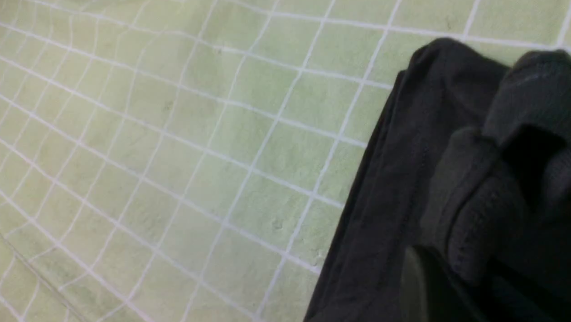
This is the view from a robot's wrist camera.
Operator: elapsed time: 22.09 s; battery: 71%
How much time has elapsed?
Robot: The elapsed time is 22.09 s.
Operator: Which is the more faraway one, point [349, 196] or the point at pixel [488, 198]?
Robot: That's point [349, 196].
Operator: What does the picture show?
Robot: A crumpled dark cloth lies on a pale green surface with a grid of white lines.
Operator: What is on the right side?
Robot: A crumpled dark cloth
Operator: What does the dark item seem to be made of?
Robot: Fabric
